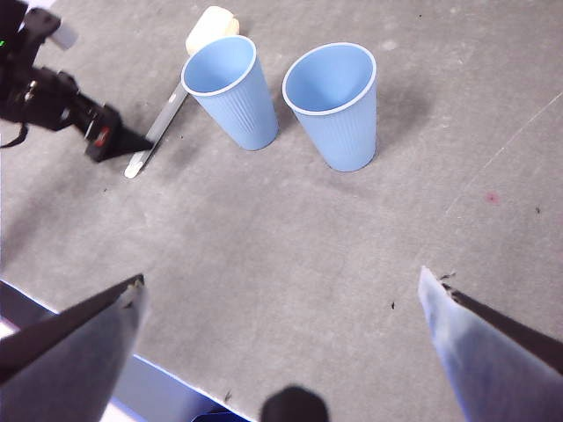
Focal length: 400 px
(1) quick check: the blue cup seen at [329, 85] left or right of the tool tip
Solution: right
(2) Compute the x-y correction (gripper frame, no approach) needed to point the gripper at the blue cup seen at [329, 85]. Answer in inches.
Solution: 1.6 to the right, 1.8 up
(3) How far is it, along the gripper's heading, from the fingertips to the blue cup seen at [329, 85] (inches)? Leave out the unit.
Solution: 11.5
